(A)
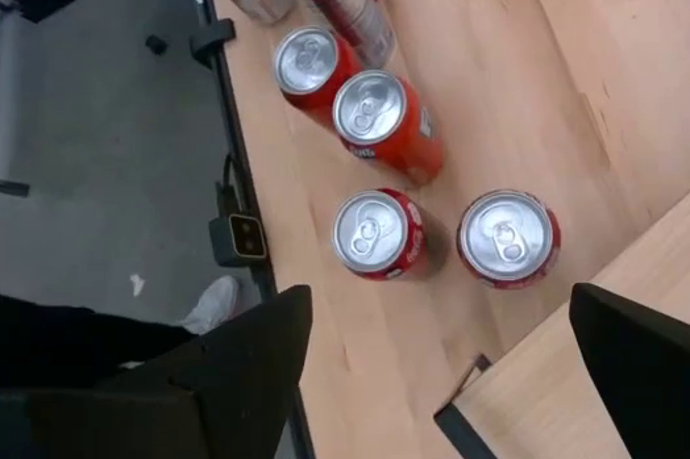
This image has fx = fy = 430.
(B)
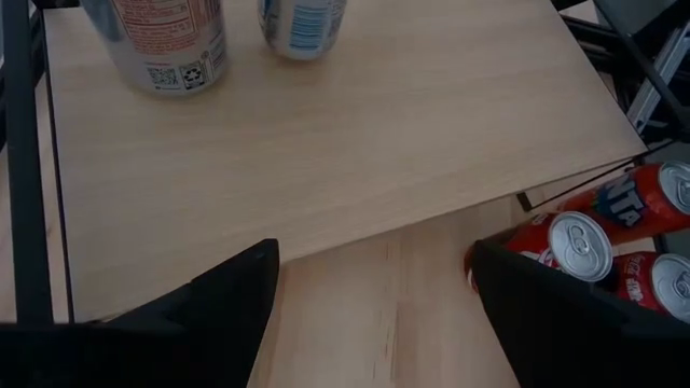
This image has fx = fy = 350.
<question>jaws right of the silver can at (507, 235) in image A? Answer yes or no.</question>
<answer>no</answer>
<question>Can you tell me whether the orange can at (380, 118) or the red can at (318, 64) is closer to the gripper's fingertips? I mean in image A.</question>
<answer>orange can</answer>
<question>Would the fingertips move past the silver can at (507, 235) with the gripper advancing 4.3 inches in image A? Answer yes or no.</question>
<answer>no</answer>
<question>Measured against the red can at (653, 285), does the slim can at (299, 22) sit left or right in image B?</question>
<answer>left</answer>
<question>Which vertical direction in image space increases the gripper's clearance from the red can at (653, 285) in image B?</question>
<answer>up</answer>
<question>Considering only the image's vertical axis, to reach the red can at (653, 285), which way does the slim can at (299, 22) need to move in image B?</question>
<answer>down</answer>
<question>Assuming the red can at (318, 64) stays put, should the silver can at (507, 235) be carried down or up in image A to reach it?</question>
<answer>up</answer>
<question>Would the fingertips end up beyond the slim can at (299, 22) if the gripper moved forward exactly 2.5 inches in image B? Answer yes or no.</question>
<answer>no</answer>
